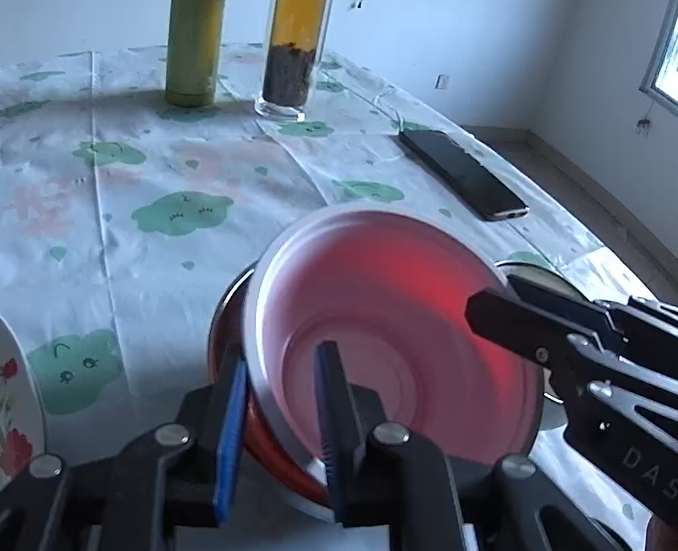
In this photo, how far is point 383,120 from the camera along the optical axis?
0.484m

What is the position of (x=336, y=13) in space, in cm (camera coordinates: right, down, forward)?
(2.7, -124.5, 171.5)

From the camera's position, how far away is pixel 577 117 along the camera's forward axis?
8.832 ft

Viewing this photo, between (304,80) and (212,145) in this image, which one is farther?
(304,80)

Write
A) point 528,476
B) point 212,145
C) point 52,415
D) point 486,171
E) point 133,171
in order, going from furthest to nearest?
point 486,171 > point 212,145 > point 133,171 > point 52,415 > point 528,476

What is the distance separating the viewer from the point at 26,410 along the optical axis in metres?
0.111

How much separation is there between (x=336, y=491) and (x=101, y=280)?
198 millimetres

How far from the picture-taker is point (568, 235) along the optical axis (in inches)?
15.67

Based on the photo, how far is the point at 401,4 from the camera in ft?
6.012

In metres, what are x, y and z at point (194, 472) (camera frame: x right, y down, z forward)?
(-0.027, 0.039, 0.072)

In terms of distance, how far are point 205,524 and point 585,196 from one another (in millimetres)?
3295

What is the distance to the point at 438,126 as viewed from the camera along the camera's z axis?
1.708ft

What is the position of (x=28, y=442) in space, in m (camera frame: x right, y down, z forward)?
(-0.102, 0.059, 0.104)

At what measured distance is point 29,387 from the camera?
0.115 m

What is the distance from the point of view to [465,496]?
0.229ft

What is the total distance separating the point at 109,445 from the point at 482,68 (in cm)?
286.2

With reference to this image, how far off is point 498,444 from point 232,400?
0.345 ft

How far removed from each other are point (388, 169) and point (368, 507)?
356mm

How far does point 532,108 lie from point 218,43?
322.5 centimetres

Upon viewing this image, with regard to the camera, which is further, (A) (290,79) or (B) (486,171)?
(B) (486,171)

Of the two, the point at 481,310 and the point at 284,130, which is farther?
the point at 284,130

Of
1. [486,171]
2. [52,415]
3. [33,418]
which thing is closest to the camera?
[33,418]

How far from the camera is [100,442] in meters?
0.149
